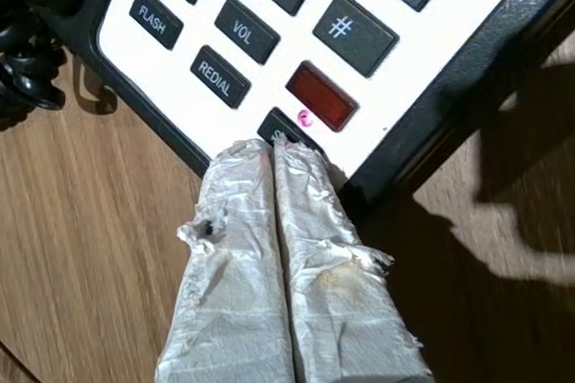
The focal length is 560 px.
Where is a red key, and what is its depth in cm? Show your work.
Position in the image: (323, 95)
Opposite edges: (295, 72), (347, 120)
Size in pixels = √((347 - 295)² + (120 - 72)²) = 71 px
Real size ≈ 1.5 cm
Distance = focal length × real size / size in pixels = 560 × 1.5 / 71 = 11.8 cm
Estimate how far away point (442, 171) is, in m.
0.140
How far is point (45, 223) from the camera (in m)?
0.211
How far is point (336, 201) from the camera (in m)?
0.102
